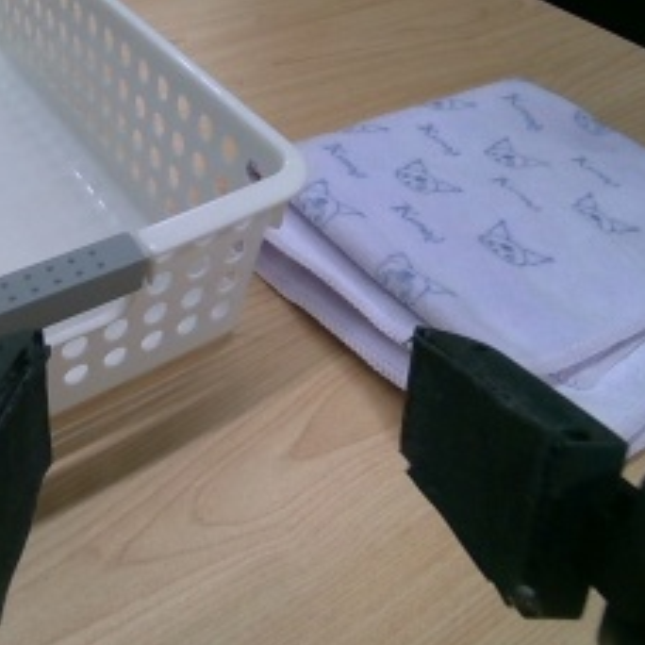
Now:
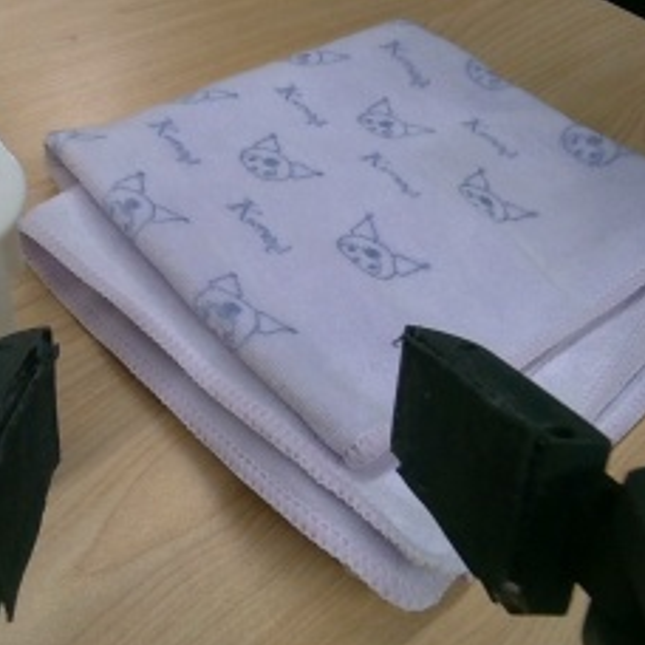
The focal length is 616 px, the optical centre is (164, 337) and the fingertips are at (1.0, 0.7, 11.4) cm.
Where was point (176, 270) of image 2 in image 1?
[360, 247]
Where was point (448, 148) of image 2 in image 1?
[562, 177]
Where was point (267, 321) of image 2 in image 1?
[434, 285]
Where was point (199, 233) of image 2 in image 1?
[373, 224]
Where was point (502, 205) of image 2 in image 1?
[608, 220]
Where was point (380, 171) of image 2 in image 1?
[508, 190]
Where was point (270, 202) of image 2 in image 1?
[423, 207]
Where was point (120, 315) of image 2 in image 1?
[314, 279]
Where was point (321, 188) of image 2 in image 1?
[461, 199]
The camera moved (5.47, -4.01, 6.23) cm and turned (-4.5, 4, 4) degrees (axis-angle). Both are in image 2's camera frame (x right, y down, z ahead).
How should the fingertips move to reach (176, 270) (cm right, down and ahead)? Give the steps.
Match in image 1: (360, 247)
Lens distortion: small
Corrected for the turn = (360, 247) rotated by (4.5, -4, -4) degrees = (308, 187)
Disparity in x = 308 - 176 = 132 px
Pixels from centre = 308 - 164 = 144 px
Depth = (focal length * move right - pixels from centre * move ahead) / disparity = (616 * 5.47 - 144 * 6.23) / 132 = (3369.52 - 897.12) / 132 = 2472.4 / 132 = 18.7 cm
Right of the camera = (x - centre x) * depth / focal length = (176 - 164) * 18.7 / 616 = 0.4 cm
Down from the camera = (y - centre y) * depth / focal length = (270 - 337) * 18.7 / 616 = -2.0 cm
From the fingertips = (right, down, depth) - fingertips = (0.4, -2.0, 18.7) - (1.0, 0.7, 11.4) = (-0.6, -2.7, 7.3) cm
Between the fingers? no
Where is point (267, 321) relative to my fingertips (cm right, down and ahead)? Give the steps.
Match in image 1: (434, 285)
Lens distortion: small
Corrected for the turn = (434, 285) rotated by (4.5, -4, -4) degrees = (381, 221)
Disparity in x = 381 - 267 = 114 px
Pixels from centre = 381 - 164 = 217 px
Depth = (focal length * move right - pixels from centre * move ahead) / disparity = (616 * 5.47 - 217 * 6.23) / 114 = (3369.52 - 1351.91) / 114 = 2017.61 / 114 = 17.7 cm
Right of the camera = (x - centre x) * depth / focal length = (267 - 164) * 17.7 / 616 = 3.0 cm
Down from the camera = (y - centre y) * depth / focal length = (321 - 337) * 17.7 / 616 = -0.5 cm
From the fingertips = (right, down, depth) - fingertips = (3.0, -0.5, 17.7) - (1.0, 0.7, 11.4) = (2.0, -1.2, 6.3) cm
Between the fingers? no
